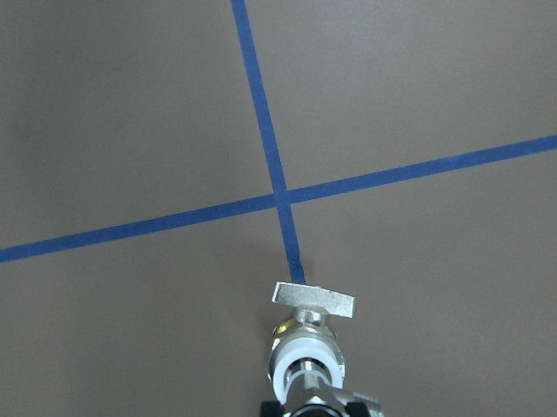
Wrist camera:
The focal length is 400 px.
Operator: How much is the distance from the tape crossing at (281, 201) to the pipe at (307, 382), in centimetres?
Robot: The distance is about 15 cm.
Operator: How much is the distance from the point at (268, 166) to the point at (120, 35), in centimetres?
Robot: The distance is about 15 cm.
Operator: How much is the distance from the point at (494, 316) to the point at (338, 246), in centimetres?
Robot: The distance is about 12 cm.
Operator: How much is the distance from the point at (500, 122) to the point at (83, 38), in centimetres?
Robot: The distance is about 31 cm.
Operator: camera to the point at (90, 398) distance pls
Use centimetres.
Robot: It's 29 cm away.
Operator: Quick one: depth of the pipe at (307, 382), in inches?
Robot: The depth is 7 in.
